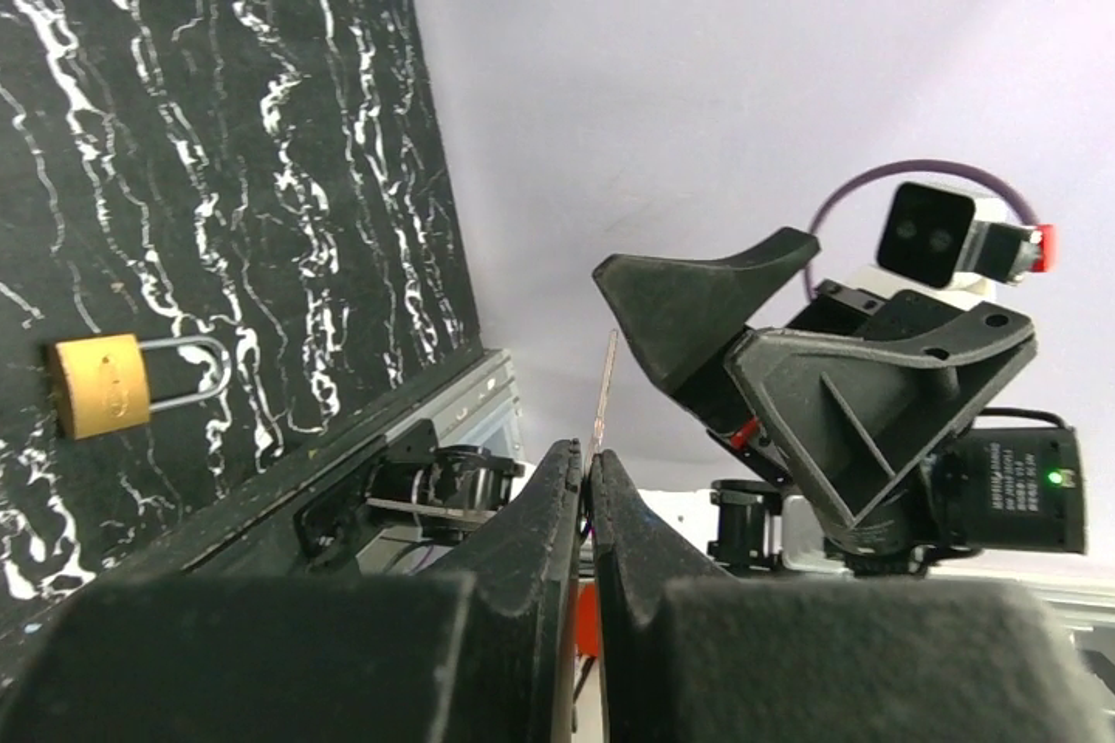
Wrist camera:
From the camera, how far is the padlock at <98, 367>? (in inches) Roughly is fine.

15 inches

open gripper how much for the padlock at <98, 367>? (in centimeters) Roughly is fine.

5 centimeters

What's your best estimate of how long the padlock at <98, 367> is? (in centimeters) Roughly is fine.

12 centimeters

